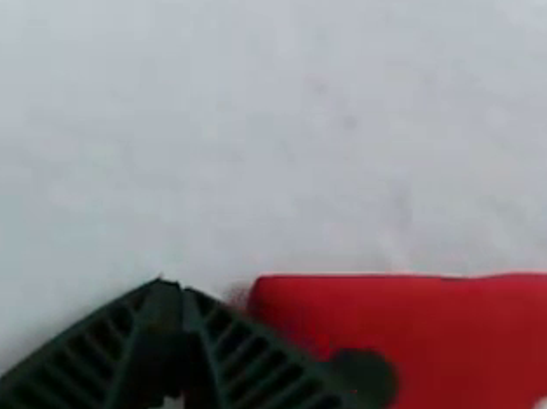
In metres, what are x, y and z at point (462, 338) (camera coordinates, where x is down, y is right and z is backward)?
(0.023, 0.033, -0.140)

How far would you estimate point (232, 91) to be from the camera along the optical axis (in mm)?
139

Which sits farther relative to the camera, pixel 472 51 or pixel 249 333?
pixel 472 51

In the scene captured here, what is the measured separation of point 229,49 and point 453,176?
0.157ft

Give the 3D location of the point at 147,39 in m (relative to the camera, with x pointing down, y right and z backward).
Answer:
(-0.029, -0.022, -0.135)

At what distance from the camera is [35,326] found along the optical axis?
132 mm

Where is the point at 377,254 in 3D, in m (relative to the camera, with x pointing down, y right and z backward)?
(0.009, 0.019, -0.146)

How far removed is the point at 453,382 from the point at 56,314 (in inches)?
2.73

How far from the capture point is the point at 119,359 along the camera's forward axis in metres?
0.109

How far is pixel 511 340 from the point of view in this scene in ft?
0.465

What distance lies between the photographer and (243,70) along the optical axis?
0.139 meters

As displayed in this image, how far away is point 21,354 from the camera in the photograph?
13.2cm

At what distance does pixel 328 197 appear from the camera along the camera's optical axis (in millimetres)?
143

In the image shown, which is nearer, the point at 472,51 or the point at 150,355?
the point at 150,355

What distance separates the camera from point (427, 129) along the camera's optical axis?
5.78 inches

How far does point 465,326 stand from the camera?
0.141 meters

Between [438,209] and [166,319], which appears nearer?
[166,319]

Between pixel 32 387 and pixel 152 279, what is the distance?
3.8cm

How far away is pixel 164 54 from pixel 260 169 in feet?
0.086

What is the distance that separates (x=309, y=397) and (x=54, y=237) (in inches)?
2.19

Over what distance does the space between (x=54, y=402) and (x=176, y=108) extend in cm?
5.8
